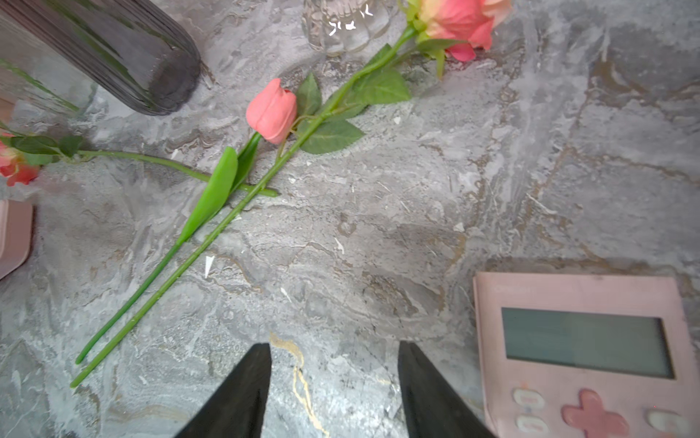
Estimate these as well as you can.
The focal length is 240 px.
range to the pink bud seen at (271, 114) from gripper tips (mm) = 169
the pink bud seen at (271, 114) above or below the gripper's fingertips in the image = above
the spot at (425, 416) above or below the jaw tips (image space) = below
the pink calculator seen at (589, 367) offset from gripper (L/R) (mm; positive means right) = 117
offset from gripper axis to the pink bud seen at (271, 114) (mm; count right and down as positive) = -54, -68
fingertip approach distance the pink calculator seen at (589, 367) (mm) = 11
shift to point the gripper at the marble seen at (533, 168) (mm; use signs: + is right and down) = 122, -45
